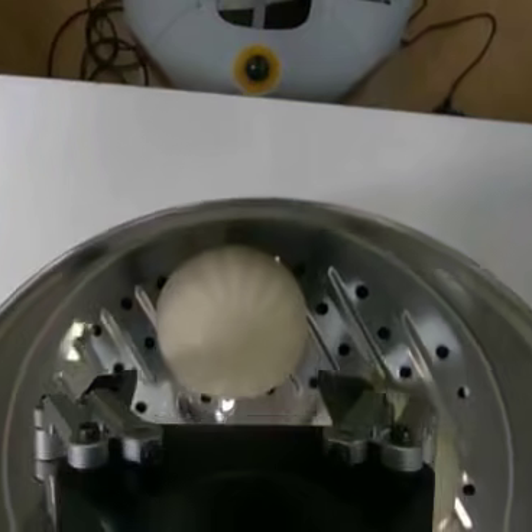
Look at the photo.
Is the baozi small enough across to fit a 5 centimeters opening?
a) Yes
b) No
b)
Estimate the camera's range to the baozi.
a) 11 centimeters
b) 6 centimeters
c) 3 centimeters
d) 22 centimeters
d)
